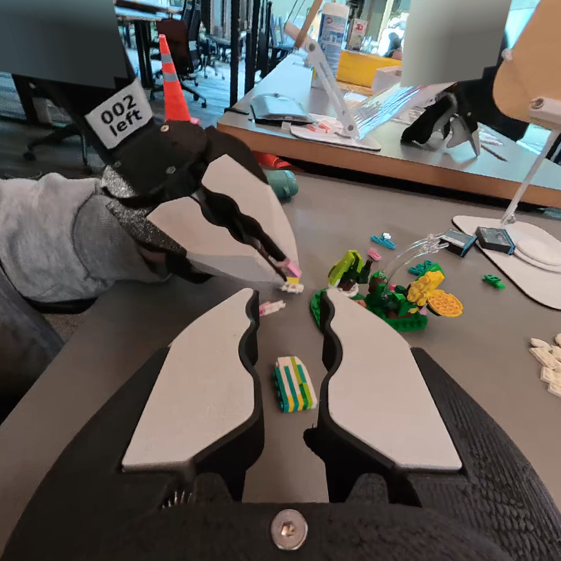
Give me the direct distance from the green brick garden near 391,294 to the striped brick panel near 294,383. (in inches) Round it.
Best guess: 5 inches.

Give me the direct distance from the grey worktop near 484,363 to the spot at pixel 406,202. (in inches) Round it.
Best guess: 14 inches.

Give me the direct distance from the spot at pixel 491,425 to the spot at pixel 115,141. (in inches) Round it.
Best guess: 10 inches.

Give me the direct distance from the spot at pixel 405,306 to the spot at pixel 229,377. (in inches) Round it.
Best guess: 9 inches.

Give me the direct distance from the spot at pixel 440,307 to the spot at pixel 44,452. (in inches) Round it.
Best guess: 12 inches.

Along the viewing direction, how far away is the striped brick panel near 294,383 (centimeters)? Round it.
The striped brick panel near 294,383 sits about 21 centimeters away.

